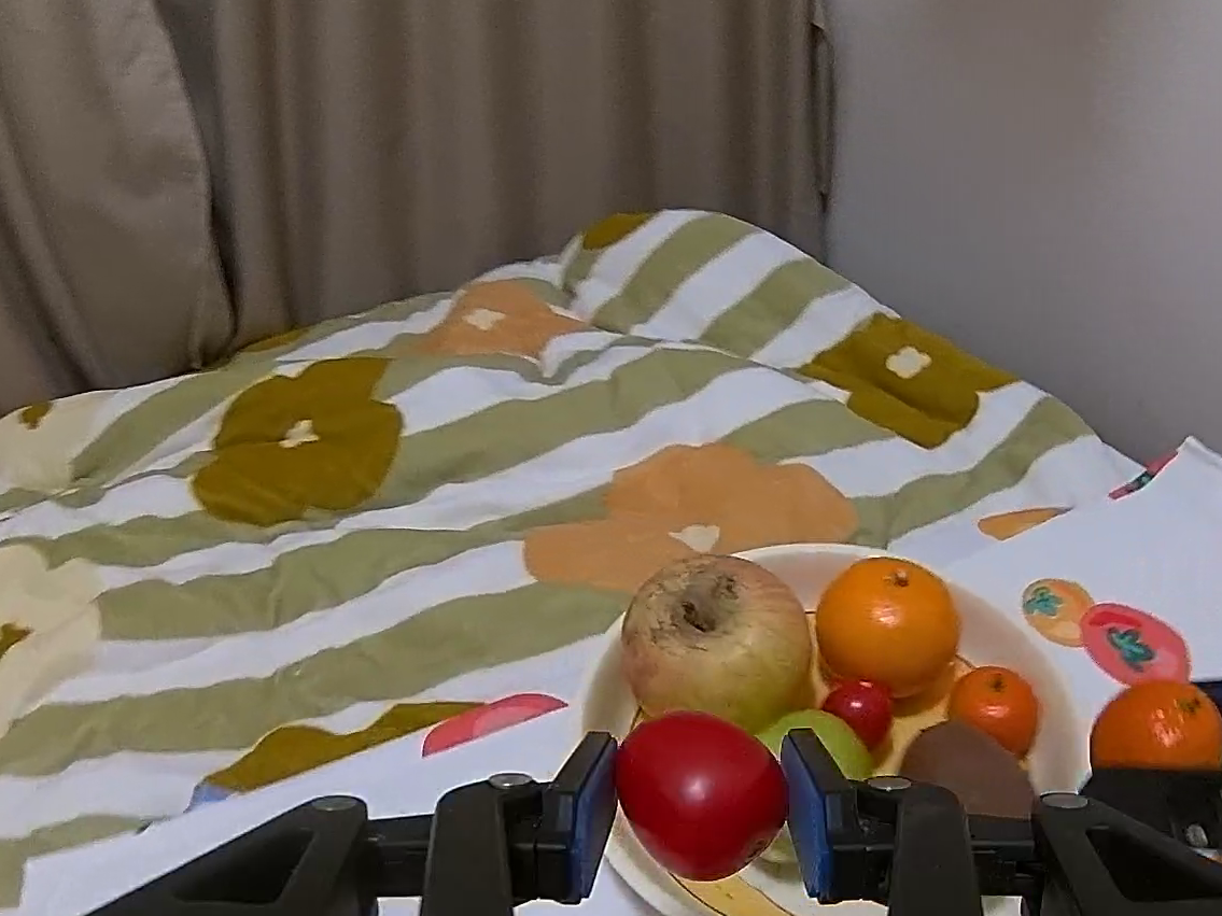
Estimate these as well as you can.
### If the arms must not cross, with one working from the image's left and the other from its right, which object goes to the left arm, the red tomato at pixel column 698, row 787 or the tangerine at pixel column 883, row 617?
the red tomato

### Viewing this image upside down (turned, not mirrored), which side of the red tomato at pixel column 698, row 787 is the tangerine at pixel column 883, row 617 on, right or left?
left

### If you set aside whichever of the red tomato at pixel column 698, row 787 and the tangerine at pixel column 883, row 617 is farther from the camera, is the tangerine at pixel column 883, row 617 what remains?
no

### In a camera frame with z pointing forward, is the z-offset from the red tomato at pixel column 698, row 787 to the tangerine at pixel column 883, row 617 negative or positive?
positive

